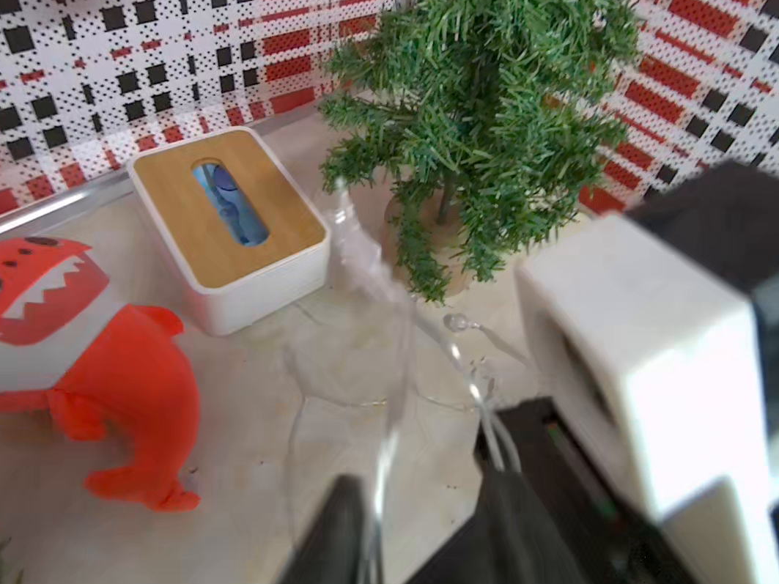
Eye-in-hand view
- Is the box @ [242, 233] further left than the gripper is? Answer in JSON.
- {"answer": true}
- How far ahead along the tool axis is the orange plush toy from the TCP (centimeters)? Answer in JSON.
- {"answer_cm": 18.8}
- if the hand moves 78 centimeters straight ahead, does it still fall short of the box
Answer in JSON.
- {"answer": false}
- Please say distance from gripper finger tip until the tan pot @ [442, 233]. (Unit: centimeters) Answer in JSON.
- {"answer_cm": 35.1}
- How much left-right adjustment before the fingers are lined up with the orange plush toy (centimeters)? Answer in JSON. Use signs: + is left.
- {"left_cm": 24.9}
